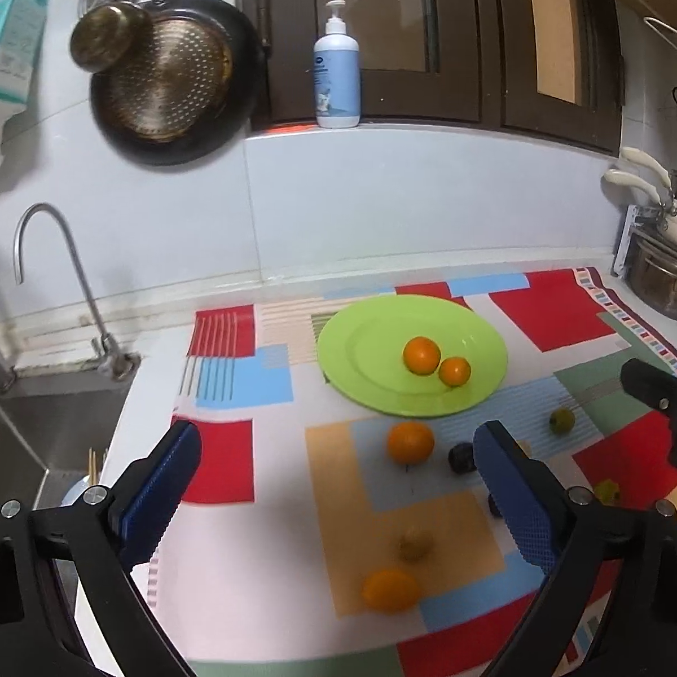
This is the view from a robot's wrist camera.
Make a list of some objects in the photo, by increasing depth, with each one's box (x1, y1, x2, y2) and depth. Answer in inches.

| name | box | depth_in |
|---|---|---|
| orange fruit | [362, 569, 421, 613] | 6.6 |
| green fruit | [594, 479, 621, 505] | 7.7 |
| brown round fruit | [398, 526, 434, 562] | 7.8 |
| orange fruit | [386, 421, 434, 465] | 10.3 |
| green fruit | [549, 407, 575, 434] | 10.7 |
| orange fruit | [438, 357, 472, 388] | 13.0 |
| orange fruit | [402, 336, 441, 376] | 13.8 |
| chrome faucet | [13, 203, 139, 380] | 15.4 |
| green plate | [317, 295, 507, 417] | 15.9 |

